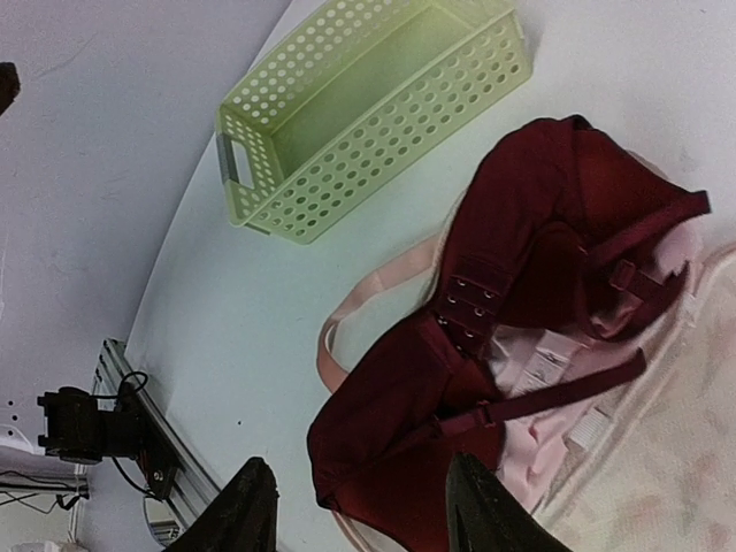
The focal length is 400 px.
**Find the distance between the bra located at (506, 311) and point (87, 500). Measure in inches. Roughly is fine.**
32 in.

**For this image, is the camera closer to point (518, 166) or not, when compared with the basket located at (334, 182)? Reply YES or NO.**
YES.

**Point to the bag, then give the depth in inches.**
I can't find the bag in this picture.

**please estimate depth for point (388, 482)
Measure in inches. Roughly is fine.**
9 in.

